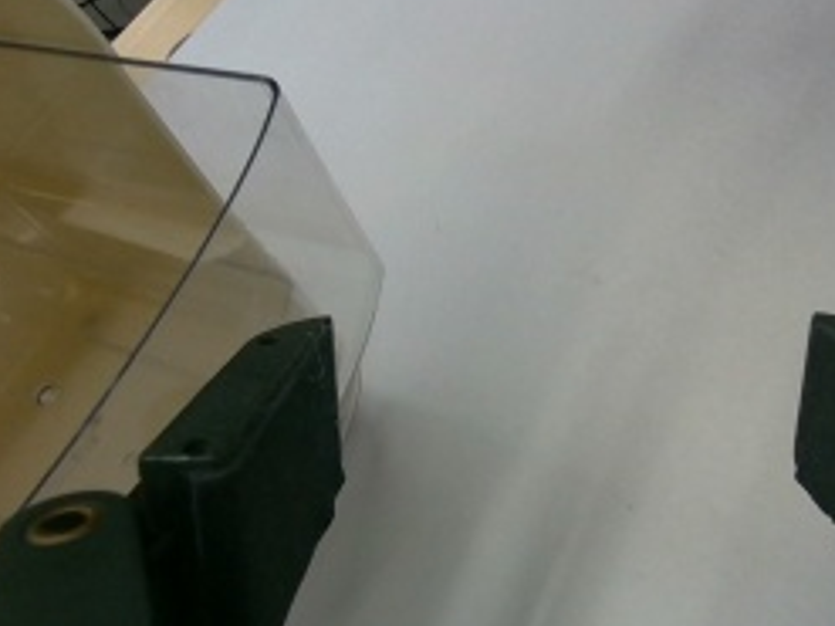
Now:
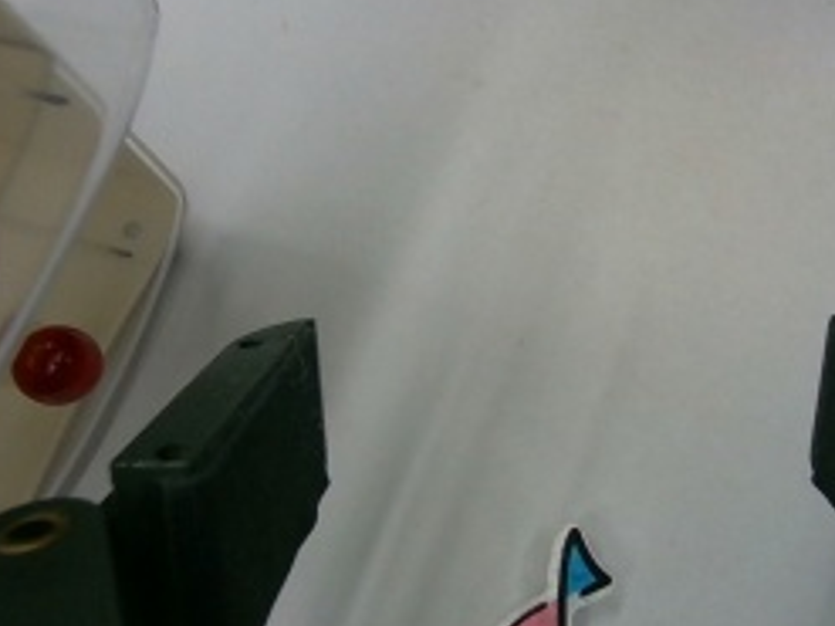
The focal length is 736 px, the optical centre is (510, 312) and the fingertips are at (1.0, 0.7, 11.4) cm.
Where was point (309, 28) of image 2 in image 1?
[457, 232]
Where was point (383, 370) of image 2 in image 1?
[512, 524]
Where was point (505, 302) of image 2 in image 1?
[617, 470]
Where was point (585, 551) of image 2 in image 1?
out of view
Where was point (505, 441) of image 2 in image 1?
[617, 593]
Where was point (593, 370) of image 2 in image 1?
[694, 534]
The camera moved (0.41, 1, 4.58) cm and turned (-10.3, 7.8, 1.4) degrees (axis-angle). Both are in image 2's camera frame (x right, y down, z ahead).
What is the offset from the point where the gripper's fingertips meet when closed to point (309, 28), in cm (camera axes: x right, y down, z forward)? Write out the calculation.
In image 1: (457, 232)
Lens distortion: small
Without the rotation = (457, 232) rotated by (10.3, -7.8, -1.4) degrees = (347, 93)
Parallax in y = 93 - 28 = 65 px
Pixels from centre = 93 - 312 = -219 px
Depth = (focal length · move down - pixels from centre · move ahead) / parallax = (736 · 1 - (-219) · 4.58) / 65 = (736 - (-1003.02)) / 65 = 1739.02 / 65 = 26.8 cm
Right of the camera = (x - centre x) · depth / focal length = (309 - 510) · 26.8 / 736 = -7.3 cm
Down from the camera = (y - centre y) · depth / focal length = (28 - 312) · 26.8 / 736 = -10.3 cm
Offset = (right, down, depth) - fingertips = (-7.3, -10.3, 26.8) - (1.0, 0.7, 11.4) = (-8.3, -11.0, 15.4) cm
Would closing now pinch that exact spot? no
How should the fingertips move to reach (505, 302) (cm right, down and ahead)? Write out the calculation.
In image 1: (617, 470)
Lens distortion: small
Without the rotation = (617, 470) rotated by (10.3, -7.8, -1.4) degrees = (517, 333)
Parallax in y = 333 - 302 = 31 px
Pixels from centre = 333 - 312 = 21 px
Depth = (focal length · move down - pixels from centre · move ahead) / parallax = (736 · 1 - 21 · 4.58) / 31 = (736 - 96.18) / 31 = 639.82 / 31 = 20.6 cm
Right of the camera = (x - centre x) · depth / focal length = (505 - 510) · 20.6 / 736 = -0.1 cm
Down from the camera = (y - centre y) · depth / focal length = (302 - 312) · 20.6 / 736 = -0.3 cm
Offset = (right, down, depth) - fingertips = (-0.1, -0.3, 20.6) - (1.0, 0.7, 11.4) = (-1.1, -1.0, 9.2) cm
Would closing now pinch that exact spot? no
